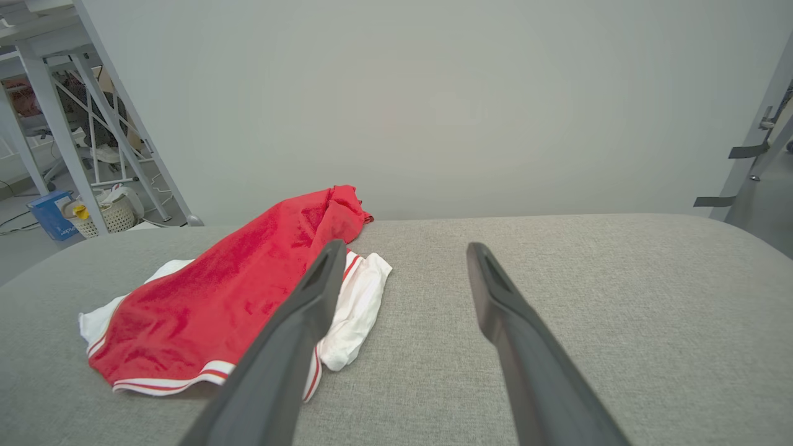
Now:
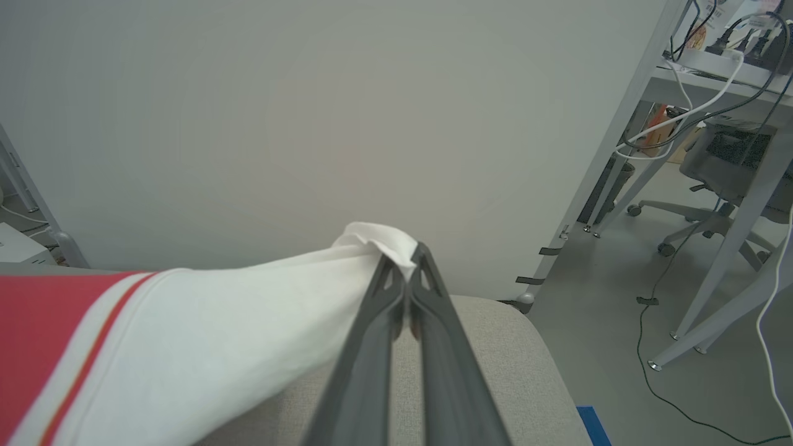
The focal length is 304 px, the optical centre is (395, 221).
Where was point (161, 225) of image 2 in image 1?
[277, 192]
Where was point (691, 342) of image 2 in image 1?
out of view
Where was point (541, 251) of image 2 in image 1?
[732, 154]
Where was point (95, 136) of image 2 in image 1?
[215, 105]
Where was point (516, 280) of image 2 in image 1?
[695, 203]
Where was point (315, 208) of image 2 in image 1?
[431, 142]
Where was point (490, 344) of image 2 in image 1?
[715, 248]
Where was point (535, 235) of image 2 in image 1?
[723, 128]
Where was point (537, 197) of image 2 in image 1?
[725, 70]
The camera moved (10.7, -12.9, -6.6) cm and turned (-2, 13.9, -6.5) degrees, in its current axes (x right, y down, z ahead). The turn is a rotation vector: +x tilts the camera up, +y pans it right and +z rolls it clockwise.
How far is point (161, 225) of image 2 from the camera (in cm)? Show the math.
Same point in image 1: (277, 192)
Lens distortion: small
Without the rotation = (277, 192) rotated by (2, -13.9, 6.5) degrees = (186, 157)
Shift in y = 157 - 225 = -68 px
Pixels from centre = 157 - 221 = -64 px
Depth = (focal length * move down - pixels from centre * move ahead) / shift = (304 * (-12.9) - (-64) * (-6.6)) / (-68) = (-3921.6 - 422.4) / (-68) = -4344 / (-68) = 63.9 cm
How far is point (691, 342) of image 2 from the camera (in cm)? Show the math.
Same point in image 1: out of view, so can't triangulate
Depth by eye: about 82.9 cm
